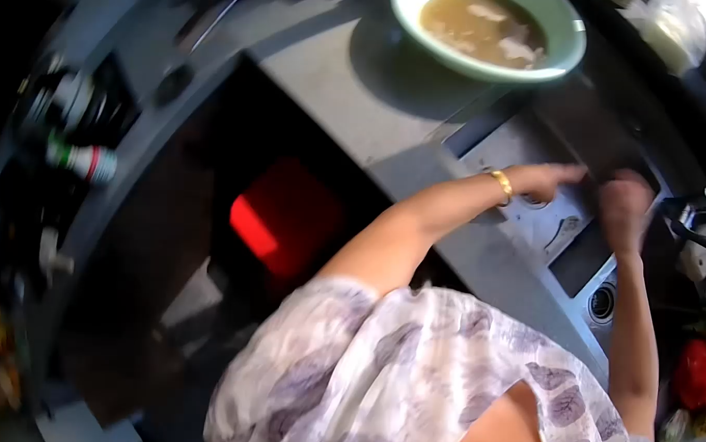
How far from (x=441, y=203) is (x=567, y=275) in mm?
479

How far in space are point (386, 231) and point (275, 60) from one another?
50.6 cm

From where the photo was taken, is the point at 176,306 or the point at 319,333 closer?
the point at 319,333

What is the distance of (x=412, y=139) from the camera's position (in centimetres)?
53.8

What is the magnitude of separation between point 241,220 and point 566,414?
88.9 centimetres

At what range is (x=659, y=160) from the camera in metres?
0.453

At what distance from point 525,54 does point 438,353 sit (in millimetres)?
578

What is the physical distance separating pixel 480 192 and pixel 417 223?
0.342 ft

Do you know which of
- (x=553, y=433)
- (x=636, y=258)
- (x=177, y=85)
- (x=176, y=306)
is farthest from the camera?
(x=176, y=306)

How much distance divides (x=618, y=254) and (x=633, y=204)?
0.078 m

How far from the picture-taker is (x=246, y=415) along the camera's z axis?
0.142m

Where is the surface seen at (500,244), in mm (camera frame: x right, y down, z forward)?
(246, 33, 496)

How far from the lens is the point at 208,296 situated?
54.48 inches

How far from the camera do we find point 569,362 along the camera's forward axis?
234 millimetres

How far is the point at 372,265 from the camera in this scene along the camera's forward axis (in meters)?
0.283

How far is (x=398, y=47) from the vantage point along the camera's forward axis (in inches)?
22.95

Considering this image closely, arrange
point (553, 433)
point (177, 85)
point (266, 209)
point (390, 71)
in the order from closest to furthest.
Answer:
1. point (553, 433)
2. point (390, 71)
3. point (177, 85)
4. point (266, 209)

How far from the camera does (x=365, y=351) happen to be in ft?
0.608

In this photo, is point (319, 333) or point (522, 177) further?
point (522, 177)

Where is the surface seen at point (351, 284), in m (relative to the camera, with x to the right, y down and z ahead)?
(-0.002, 0.050, 0.250)

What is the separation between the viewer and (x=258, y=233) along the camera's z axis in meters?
0.874

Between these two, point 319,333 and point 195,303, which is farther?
point 195,303

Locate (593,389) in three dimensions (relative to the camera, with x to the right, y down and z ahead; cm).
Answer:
(23.5, 15.6, 21.5)
